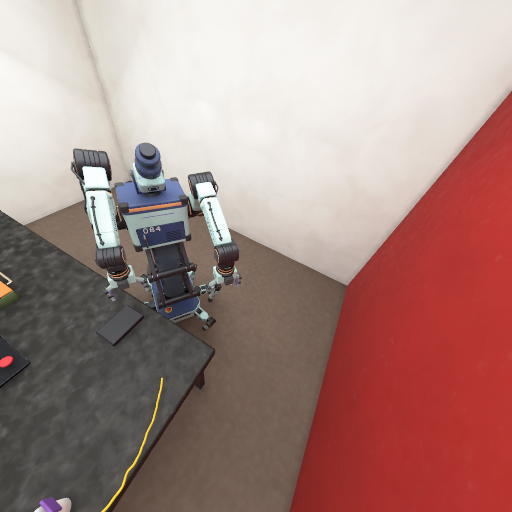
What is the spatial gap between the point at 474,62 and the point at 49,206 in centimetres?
379.2

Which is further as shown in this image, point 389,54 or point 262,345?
point 262,345

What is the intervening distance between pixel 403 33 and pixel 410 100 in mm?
332

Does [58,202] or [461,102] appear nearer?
[461,102]

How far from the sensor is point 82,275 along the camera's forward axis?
3.948ft

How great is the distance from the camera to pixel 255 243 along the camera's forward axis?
2.659 metres

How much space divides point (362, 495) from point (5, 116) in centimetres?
349.0

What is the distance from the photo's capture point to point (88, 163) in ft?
2.157

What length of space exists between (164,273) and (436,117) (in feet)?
6.203

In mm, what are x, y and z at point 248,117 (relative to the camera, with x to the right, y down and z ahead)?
(-65, -1198, 1798)

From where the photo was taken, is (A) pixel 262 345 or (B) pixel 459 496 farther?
(A) pixel 262 345

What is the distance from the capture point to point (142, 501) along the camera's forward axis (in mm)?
1142

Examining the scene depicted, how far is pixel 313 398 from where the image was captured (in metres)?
1.602

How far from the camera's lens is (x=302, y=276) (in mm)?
2412

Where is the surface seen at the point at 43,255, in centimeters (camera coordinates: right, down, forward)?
(-127.8, -0.3, 125.1)

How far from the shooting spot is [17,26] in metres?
1.672

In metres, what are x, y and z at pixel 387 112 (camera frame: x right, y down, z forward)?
(0.866, -0.945, 1.369)

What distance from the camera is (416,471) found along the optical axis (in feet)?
1.999

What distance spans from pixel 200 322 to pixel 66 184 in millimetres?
2329

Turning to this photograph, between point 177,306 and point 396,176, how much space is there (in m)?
1.936

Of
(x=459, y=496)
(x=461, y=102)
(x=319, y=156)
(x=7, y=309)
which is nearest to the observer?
(x=459, y=496)

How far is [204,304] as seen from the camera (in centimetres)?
198.3

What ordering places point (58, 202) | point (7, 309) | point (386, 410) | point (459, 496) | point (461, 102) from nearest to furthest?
point (459, 496), point (386, 410), point (7, 309), point (461, 102), point (58, 202)
